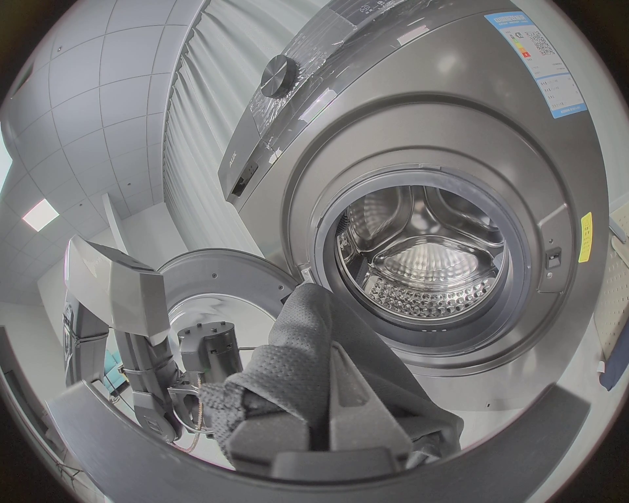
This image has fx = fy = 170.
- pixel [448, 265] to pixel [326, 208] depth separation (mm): 181
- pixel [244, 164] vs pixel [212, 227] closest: pixel [244, 164]
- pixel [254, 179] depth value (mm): 289
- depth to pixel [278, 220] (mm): 308
